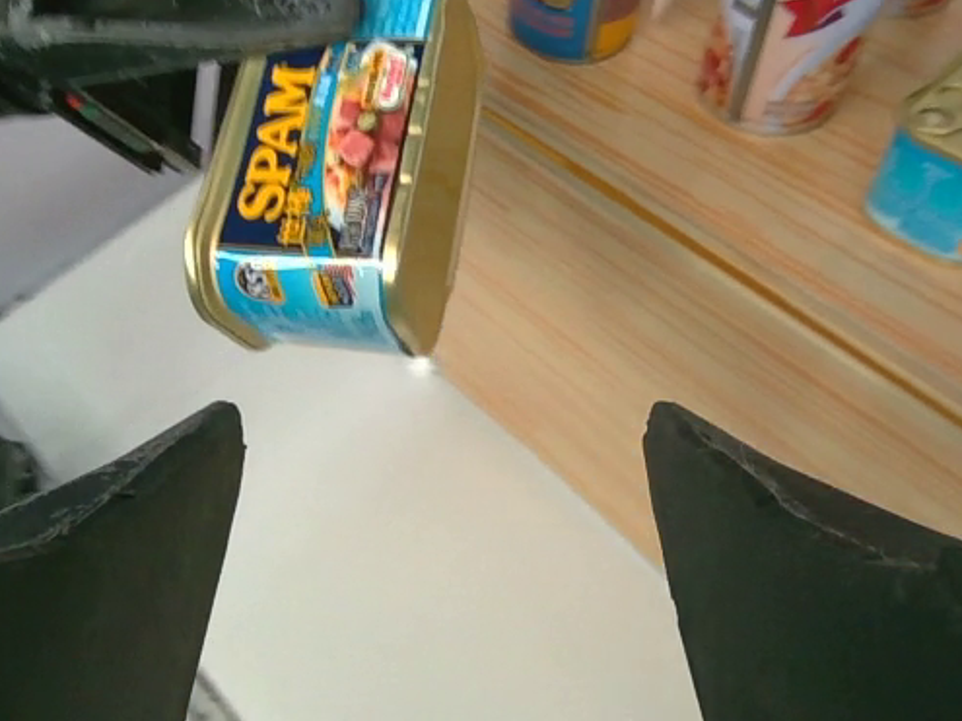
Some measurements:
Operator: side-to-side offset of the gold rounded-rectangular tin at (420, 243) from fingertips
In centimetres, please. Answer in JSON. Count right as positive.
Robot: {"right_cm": -0.5}
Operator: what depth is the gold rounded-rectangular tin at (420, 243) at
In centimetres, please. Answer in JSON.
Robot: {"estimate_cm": 17.9}
